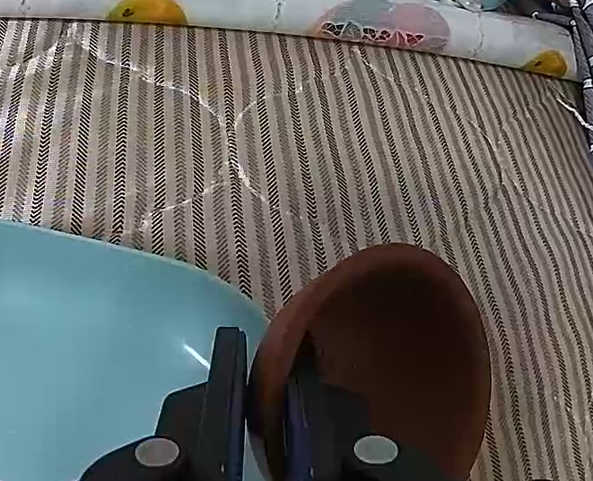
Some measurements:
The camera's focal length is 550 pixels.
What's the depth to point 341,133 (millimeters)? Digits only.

252

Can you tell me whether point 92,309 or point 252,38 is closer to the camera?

point 92,309

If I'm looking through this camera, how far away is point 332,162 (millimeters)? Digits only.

242

